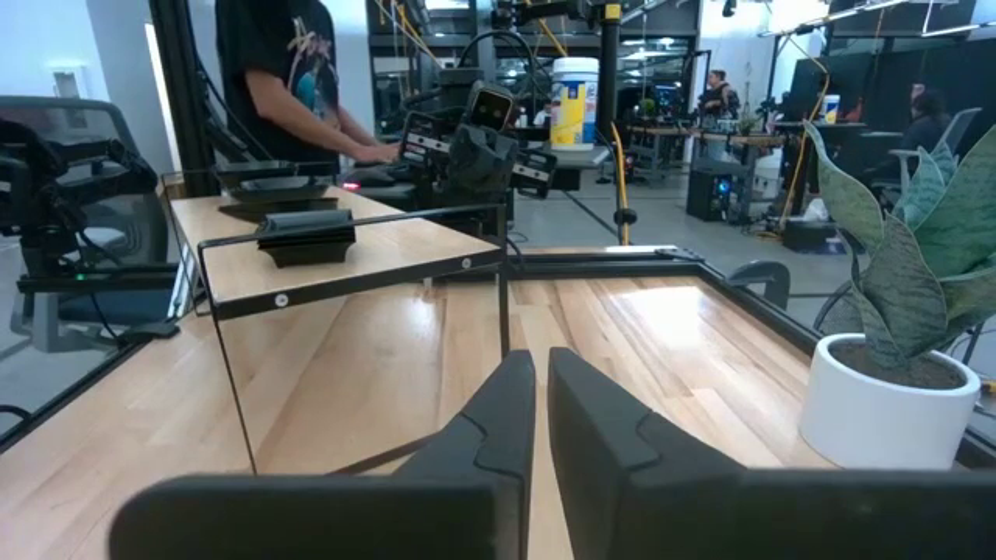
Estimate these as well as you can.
> For alignment with the potted plant near (894, 394), what lateral step should the arm take? I need it in cm. Count right as positive.
+25.4
> Distance from the jaw tips to the potted plant near (894, 394) along the approach axis? I need it in cm.
18.9
> how much up/down does the arm need to go, in the tool frame, to face the potted plant near (894, 394) straight on
I need it in cm. Use signs: + is down.
+12.9
